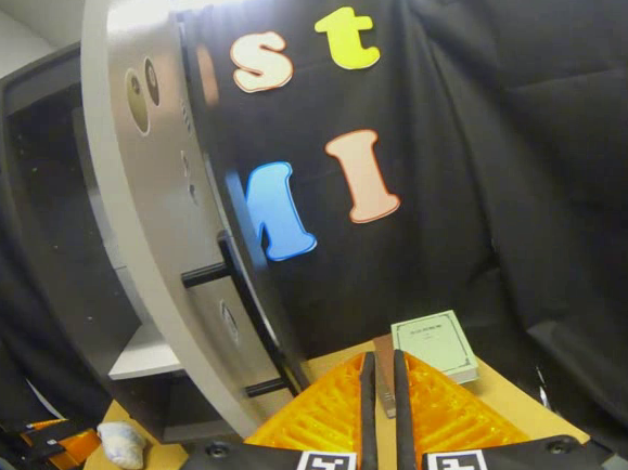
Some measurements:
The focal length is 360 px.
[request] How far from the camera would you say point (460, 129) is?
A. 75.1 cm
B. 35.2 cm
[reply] A
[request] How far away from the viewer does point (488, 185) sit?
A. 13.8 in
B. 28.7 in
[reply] B
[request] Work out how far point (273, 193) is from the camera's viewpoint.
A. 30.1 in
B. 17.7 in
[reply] A
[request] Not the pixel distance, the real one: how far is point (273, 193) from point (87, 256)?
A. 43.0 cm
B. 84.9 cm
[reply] A
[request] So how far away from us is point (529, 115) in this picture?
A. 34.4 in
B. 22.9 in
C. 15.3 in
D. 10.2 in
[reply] B
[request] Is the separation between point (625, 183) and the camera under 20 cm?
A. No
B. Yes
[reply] A
